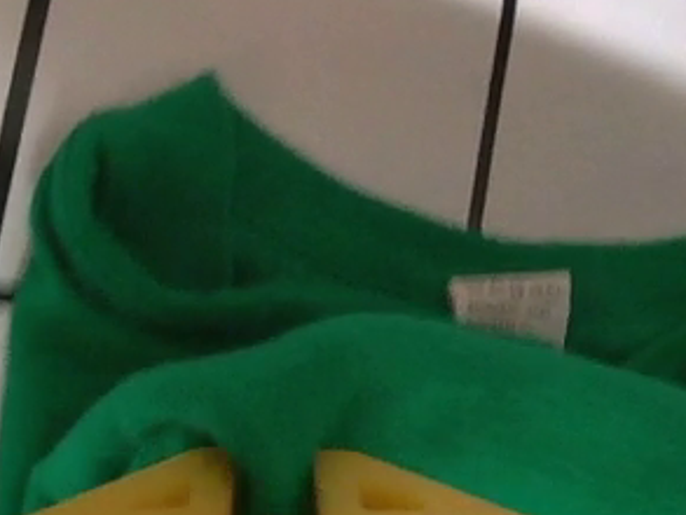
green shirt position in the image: (616,457)
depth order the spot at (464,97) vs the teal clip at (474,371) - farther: not in this picture
